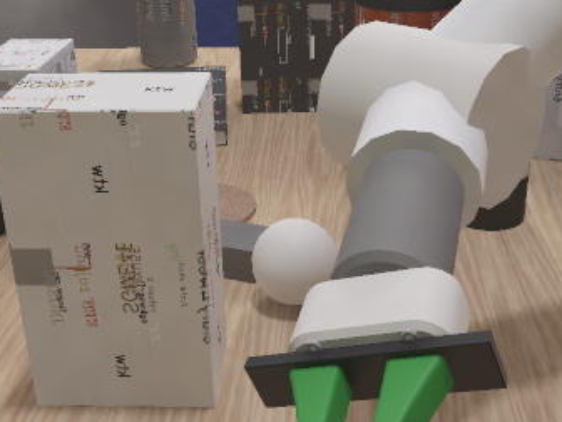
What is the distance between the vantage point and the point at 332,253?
0.537m

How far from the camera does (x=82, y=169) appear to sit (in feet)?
1.328

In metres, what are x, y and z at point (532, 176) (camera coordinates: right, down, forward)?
(0.222, -0.030, 0.739)

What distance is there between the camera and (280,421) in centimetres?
45.3

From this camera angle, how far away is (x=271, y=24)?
2.844 feet

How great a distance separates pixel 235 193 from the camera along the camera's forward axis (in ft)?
2.333

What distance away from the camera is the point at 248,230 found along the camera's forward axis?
1.972 feet

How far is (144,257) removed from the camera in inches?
16.69

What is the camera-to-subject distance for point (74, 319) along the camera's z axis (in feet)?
1.451

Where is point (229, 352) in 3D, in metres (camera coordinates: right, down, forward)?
(-0.031, 0.086, 0.510)
